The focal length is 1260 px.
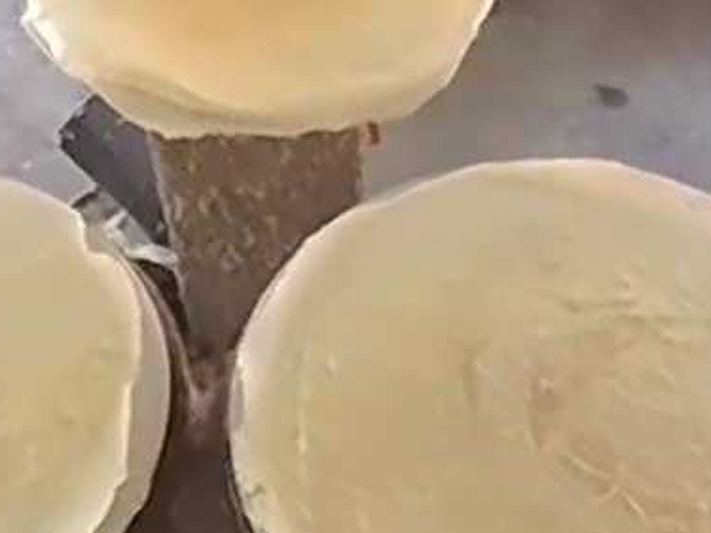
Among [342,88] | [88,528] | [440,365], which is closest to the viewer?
[88,528]

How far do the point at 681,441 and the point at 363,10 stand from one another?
43.7 centimetres

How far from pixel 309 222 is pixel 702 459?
495 millimetres

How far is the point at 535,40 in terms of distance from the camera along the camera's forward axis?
7.095 feet

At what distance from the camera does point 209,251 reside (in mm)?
1160

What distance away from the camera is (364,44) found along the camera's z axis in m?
0.988

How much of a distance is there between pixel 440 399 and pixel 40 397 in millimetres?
249

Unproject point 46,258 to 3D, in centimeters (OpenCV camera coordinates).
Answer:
(-21.2, -0.5, 85.9)

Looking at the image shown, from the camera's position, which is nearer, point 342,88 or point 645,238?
point 645,238

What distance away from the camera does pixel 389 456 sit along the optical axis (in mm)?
757

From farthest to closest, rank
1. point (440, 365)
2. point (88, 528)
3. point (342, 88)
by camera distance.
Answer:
point (342, 88), point (440, 365), point (88, 528)

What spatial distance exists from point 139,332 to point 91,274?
0.201 feet

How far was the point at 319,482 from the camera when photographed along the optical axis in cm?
74.6

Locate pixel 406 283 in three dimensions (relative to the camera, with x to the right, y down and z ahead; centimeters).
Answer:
(3.4, 1.1, 82.5)

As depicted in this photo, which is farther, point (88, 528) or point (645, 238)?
point (645, 238)

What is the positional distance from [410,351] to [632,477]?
155 mm

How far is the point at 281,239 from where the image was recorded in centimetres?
116.1

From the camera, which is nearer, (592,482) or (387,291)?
(592,482)

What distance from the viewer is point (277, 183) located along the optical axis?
111.2 cm

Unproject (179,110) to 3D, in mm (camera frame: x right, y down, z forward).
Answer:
(-131, -115, 927)

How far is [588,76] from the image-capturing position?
7.056ft

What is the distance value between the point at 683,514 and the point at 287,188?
19.92 inches

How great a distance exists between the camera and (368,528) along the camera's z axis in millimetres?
730
